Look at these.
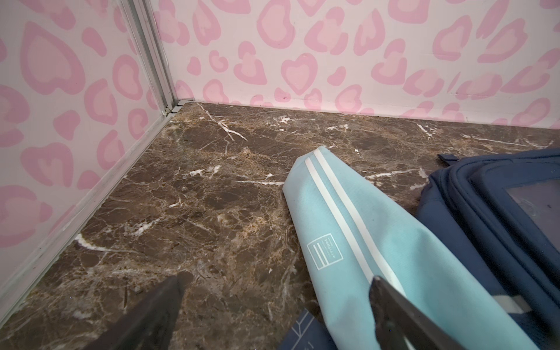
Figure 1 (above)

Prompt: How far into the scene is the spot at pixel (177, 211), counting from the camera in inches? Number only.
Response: 9.3

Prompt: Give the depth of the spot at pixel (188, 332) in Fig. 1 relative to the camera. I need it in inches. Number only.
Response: 6.2

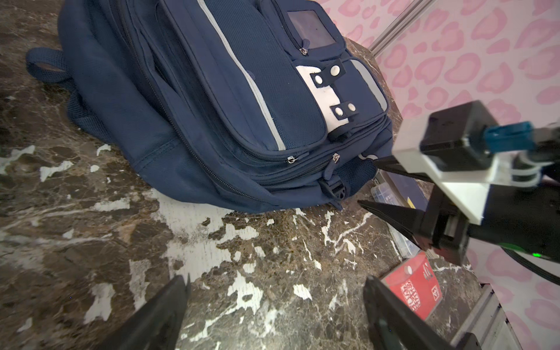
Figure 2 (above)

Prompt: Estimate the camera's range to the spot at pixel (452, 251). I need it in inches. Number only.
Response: 6.3

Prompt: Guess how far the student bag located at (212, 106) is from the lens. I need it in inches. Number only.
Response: 7.2

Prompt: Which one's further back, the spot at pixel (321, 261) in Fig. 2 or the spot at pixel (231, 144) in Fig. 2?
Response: spot at pixel (321, 261) in Fig. 2

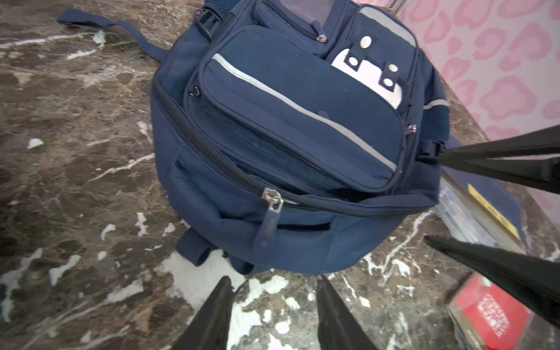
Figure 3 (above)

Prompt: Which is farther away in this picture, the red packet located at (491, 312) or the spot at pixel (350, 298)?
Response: red packet located at (491, 312)

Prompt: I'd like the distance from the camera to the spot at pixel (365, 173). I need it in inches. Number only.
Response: 7.9

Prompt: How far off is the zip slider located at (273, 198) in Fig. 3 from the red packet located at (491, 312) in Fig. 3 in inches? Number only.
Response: 13.0

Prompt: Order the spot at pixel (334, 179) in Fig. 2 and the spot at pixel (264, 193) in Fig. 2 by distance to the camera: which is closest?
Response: spot at pixel (264, 193) in Fig. 2

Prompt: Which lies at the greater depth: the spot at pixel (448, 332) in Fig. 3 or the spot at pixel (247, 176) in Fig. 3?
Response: spot at pixel (448, 332) in Fig. 3

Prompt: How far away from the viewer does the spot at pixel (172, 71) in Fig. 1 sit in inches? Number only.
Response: 16.6

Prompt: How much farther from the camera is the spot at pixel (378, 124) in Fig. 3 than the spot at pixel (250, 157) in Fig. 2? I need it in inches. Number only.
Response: 1.8

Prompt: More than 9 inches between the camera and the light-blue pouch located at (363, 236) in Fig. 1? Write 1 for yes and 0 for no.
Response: 0

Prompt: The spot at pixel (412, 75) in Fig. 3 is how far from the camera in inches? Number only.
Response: 12.2

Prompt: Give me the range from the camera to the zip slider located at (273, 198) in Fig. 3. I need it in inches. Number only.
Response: 5.2

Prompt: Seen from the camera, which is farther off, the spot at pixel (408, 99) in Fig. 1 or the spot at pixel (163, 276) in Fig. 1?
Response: spot at pixel (408, 99) in Fig. 1

